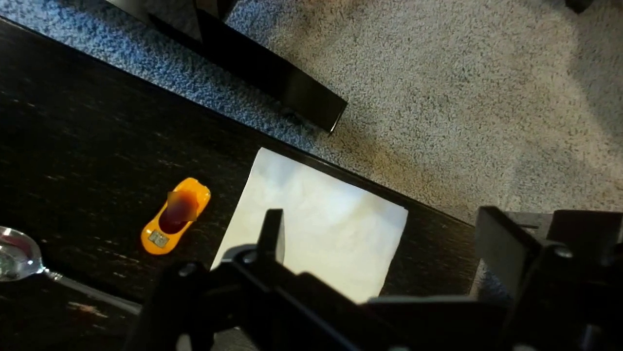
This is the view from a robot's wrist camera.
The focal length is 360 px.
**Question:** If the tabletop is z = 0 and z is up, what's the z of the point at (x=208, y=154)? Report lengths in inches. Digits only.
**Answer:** 0.0

